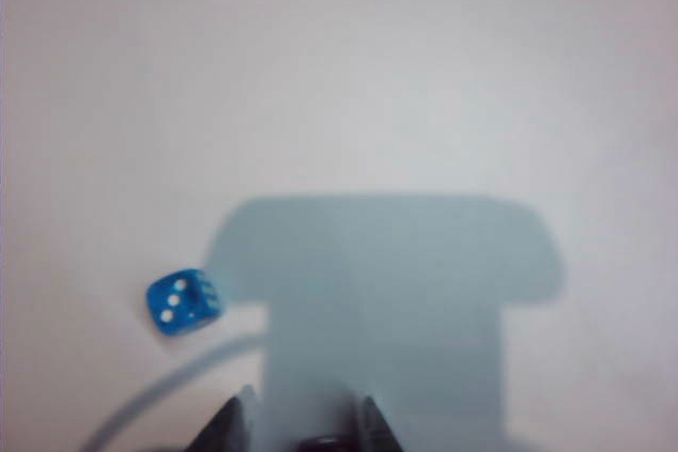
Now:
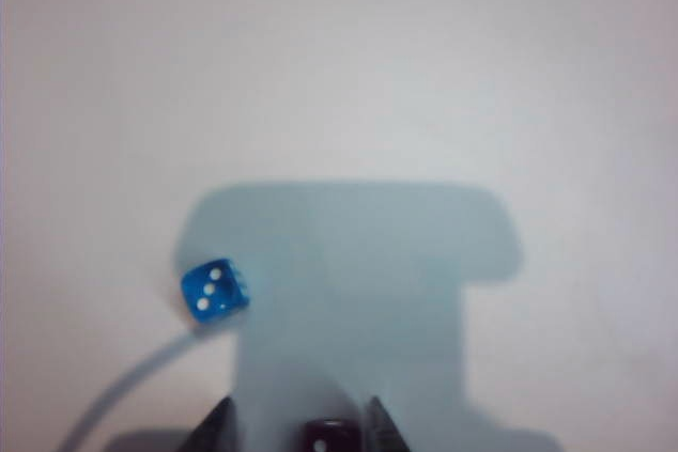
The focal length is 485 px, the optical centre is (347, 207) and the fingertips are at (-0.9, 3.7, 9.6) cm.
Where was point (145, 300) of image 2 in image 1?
[115, 311]
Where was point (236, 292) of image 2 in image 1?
[202, 303]
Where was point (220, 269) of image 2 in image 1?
[186, 280]
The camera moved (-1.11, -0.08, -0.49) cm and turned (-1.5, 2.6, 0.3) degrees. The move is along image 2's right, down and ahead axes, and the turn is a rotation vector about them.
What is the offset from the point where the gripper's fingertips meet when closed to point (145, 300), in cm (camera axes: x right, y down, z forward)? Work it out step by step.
Same point in image 1: (115, 311)
Lens distortion: small
Corrected for the turn = (115, 311) rotated by (1.5, -2.6, -0.3) degrees = (89, 301)
Shift in x = 89 - 145 = -56 px
Pixels from centre = 89 - 347 = -258 px
Depth = (focal length * move right - pixels from centre * move ahead) / shift = (485 * (-1.11) - (-258) * (-0.49)) / (-56) = (-538.35 - 126.42) / (-56) = -664.77 / (-56) = 11.9 cm
Right of the camera = (x - centre x) * depth / focal length = (145 - 347) * 11.9 / 485 = -5.0 cm
Down from the camera = (y - centre y) * depth / focal length = (300 - 207) * 11.9 / 485 = 2.3 cm
Offset = (right, down, depth) - fingertips = (-5.0, 2.3, 11.9) - (-0.9, 3.7, 9.6) = (-4.1, -1.4, 2.3) cm
Is that point where the fingertips would close? no
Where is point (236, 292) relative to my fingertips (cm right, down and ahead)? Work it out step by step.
Same point in image 1: (202, 303)
Lens distortion: small
Corrected for the turn = (202, 303) rotated by (1.5, -2.6, -0.3) degrees = (179, 292)
Shift in x = 179 - 236 = -57 px
Pixels from centre = 179 - 347 = -168 px
Depth = (focal length * move right - pixels from centre * move ahead) / shift = (485 * (-1.11) - (-168) * (-0.49)) / (-57) = (-538.35 - 82.32) / (-57) = -620.67 / (-57) = 10.9 cm
Right of the camera = (x - centre x) * depth / focal length = (236 - 347) * 10.9 / 485 = -2.5 cm
Down from the camera = (y - centre y) * depth / focal length = (292 - 207) * 10.9 / 485 = 1.9 cm
Offset = (right, down, depth) - fingertips = (-2.5, 1.9, 10.9) - (-0.9, 3.7, 9.6) = (-1.6, -1.8, 1.3) cm
Is that point where the fingertips would close? no
